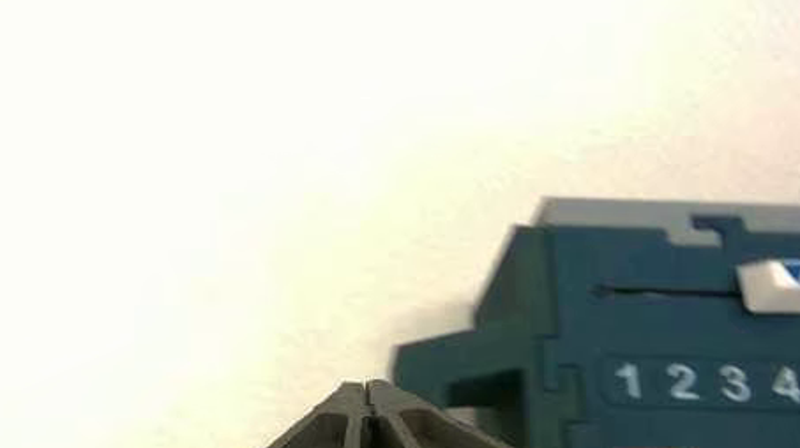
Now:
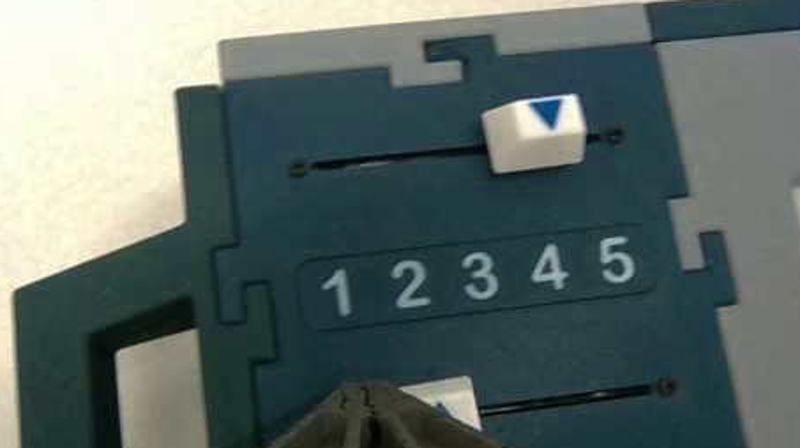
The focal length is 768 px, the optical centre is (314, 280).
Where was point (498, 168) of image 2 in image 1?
[752, 307]
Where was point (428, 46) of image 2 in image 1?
[693, 219]
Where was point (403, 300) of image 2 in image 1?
[678, 393]
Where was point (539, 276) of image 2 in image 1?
[780, 390]
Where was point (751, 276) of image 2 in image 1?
out of view
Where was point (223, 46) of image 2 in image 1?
[547, 201]
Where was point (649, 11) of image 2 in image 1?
out of view
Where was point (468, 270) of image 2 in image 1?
[725, 378]
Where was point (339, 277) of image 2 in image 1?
[630, 370]
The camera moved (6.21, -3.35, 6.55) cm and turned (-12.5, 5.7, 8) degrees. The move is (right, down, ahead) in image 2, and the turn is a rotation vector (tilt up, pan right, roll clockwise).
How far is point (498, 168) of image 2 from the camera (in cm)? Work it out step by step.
In image 1: (752, 307)
Lens distortion: small
Corrected for the turn = (752, 307) rotated by (12.5, -5.7, -8) degrees = (653, 86)
Disparity in x = 653 - 498 = 155 px
Pixels from centre = 653 - 314 = 339 px
Depth = (focal length × move right - pixels from centre × move ahead) / disparity = (768 × 6.21 - 339 × 6.55) / 155 = (4769.28 - 2220.45) / 155 = 2548.83 / 155 = 16.4 cm
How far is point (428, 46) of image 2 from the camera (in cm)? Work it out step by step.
In image 1: (693, 219)
Lens distortion: small
Corrected for the turn = (693, 219) rotated by (12.5, -5.7, -8) degrees = (594, 3)
Disparity in x = 594 - 428 = 166 px
Pixels from centre = 594 - 314 = 280 px
Depth = (focal length × move right - pixels from centre × move ahead) / disparity = (768 × 6.21 - 280 × 6.55) / 166 = (4769.28 - 1834) / 166 = 2935.28 / 166 = 17.7 cm
